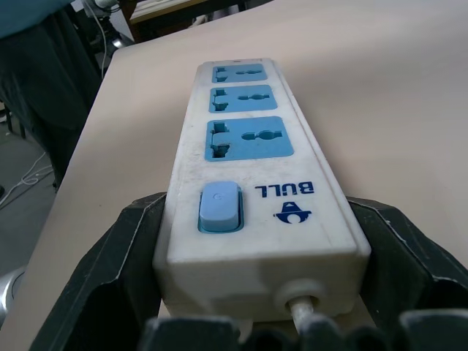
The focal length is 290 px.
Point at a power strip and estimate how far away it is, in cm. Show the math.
Position in the image: (251, 182)
Endpoints: (170, 181), (346, 198)
Size in the image = sqrt((346 - 170)^2 + (198 - 181)^2) = 177 px
Real size: about 5.3 cm
Depth = focal length * real size / size in the image = 290 * 5.3 / 177 = 8.7 cm
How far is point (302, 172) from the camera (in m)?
0.09
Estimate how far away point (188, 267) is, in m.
0.07
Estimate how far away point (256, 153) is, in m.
0.10
